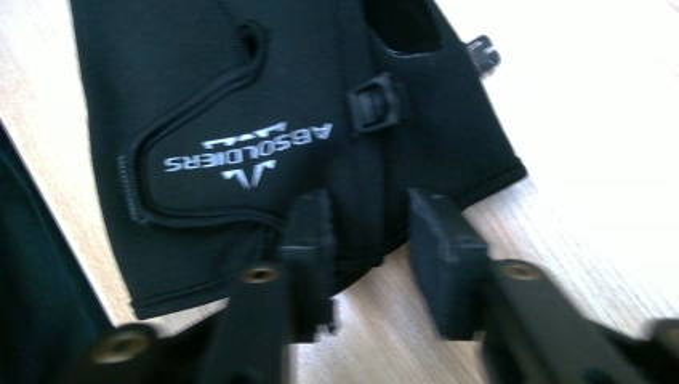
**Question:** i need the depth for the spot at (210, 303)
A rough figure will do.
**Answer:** Around 104 millimeters

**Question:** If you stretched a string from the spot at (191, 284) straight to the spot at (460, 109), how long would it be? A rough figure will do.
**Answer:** Around 93 millimeters

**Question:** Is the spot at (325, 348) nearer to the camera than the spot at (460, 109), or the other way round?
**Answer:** The spot at (460, 109)

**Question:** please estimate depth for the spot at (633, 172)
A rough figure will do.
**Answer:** Around 108 millimeters

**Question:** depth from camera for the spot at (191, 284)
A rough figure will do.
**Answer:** Around 105 millimeters

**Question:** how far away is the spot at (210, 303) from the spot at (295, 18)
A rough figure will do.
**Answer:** Around 87 millimeters

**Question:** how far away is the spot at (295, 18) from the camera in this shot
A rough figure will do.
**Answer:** Around 99 millimeters

